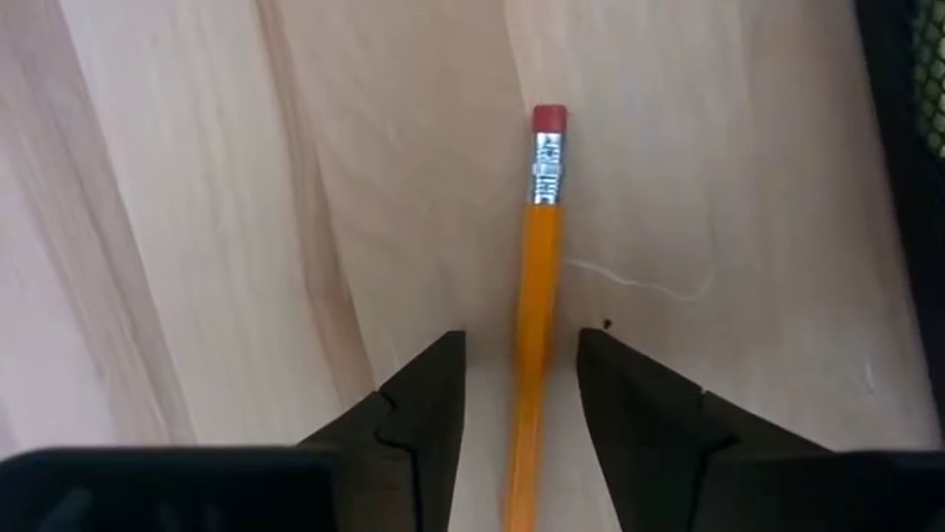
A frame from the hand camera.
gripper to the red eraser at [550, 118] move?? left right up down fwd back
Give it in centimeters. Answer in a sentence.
Head 0.4 centimetres right, 5.0 centimetres up and 0.2 centimetres forward.

